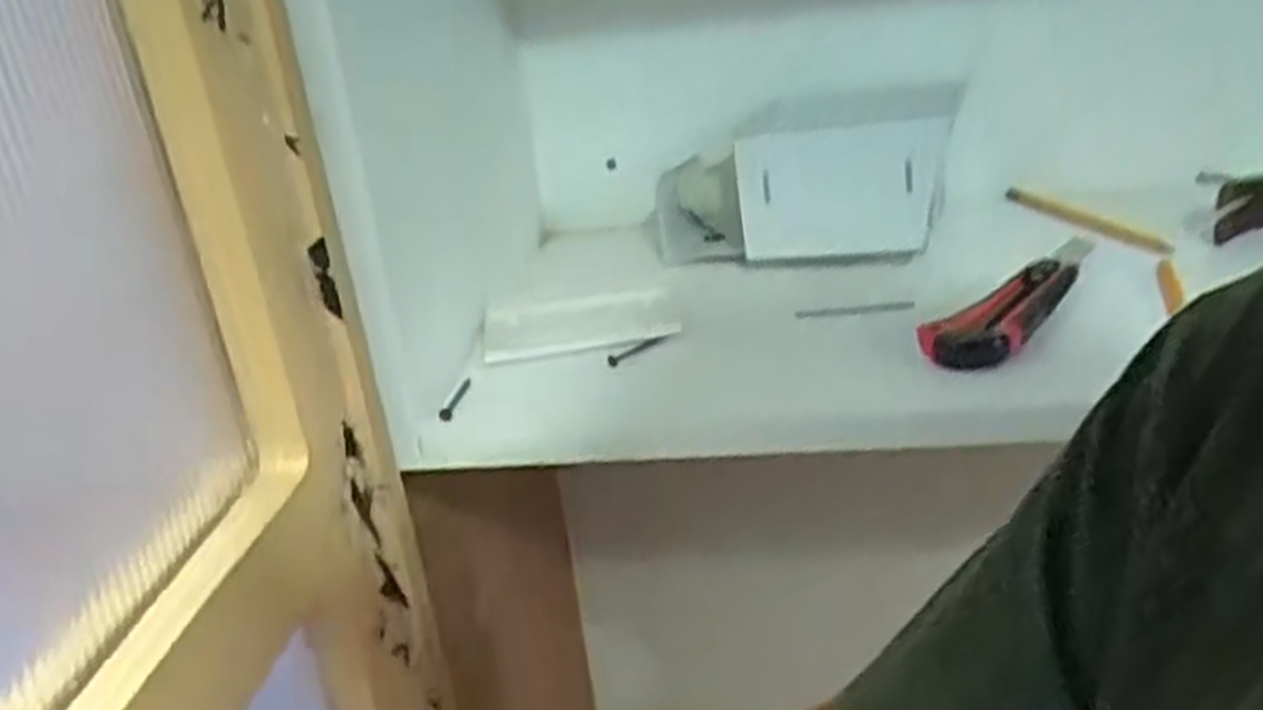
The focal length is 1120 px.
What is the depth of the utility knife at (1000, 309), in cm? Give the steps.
Edges: (919, 348), (1093, 248)
Actual size across the view ≈ 10.7 cm
Apparent size = sqrt((1093 - 919)^2 + (348 - 248)^2) = 201 px
Depth = focal length * actual size / apparent size = 1120 * 10.7 / 201 = 59.6 cm
